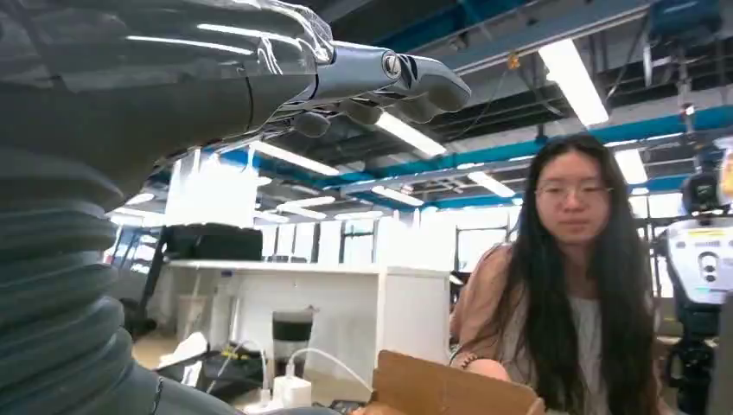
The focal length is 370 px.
- range to the spot at <697, 337>: 1.62 meters.
- proximity winner the spot at <307, 345> vs the spot at <695, 347>: The spot at <307, 345>.
- distance camera to the spot at <155, 245>: 1.19 meters.
